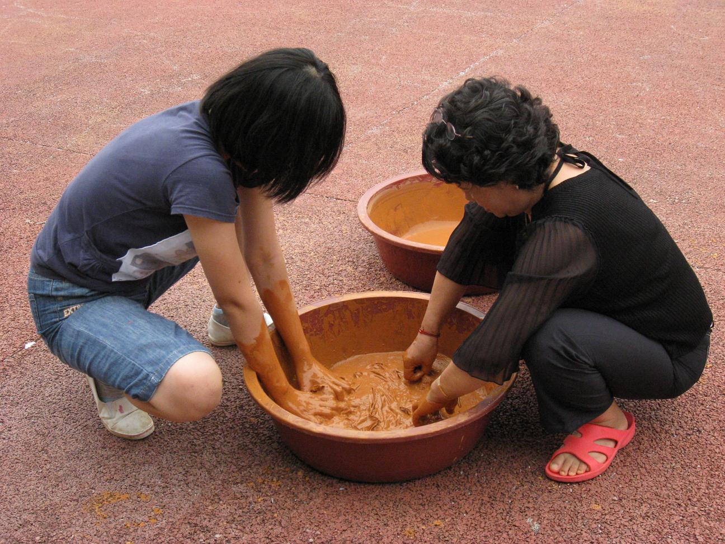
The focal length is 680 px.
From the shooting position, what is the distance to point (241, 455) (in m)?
2.19

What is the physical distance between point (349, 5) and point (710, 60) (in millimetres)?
3982

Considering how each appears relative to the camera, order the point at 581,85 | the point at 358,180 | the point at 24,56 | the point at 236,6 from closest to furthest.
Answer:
1. the point at 358,180
2. the point at 581,85
3. the point at 24,56
4. the point at 236,6

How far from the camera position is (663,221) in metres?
3.50

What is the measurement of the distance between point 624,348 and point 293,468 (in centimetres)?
106

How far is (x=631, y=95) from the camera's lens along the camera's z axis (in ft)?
17.2

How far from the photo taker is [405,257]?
2.96m

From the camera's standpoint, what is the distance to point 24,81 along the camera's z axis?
6113mm

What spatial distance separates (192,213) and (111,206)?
0.31 meters

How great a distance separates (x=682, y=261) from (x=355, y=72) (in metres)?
4.41

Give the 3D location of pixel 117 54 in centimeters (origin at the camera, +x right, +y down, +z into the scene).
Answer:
(-240, -213, 664)

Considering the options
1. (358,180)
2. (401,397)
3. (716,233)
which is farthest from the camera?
(358,180)

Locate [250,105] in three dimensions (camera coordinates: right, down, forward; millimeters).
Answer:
(-285, -423, 1718)

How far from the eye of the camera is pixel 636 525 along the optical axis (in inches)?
74.4

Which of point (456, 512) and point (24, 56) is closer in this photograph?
point (456, 512)

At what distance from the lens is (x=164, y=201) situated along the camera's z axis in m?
1.87

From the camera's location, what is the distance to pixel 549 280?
5.88 ft

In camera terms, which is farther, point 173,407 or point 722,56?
point 722,56

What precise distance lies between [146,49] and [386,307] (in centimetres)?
529

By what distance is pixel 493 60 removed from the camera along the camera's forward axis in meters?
6.04

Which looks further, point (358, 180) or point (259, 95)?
point (358, 180)

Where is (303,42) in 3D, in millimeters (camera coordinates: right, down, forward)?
(-591, -2300, 6777)

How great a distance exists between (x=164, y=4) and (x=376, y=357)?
23.5ft
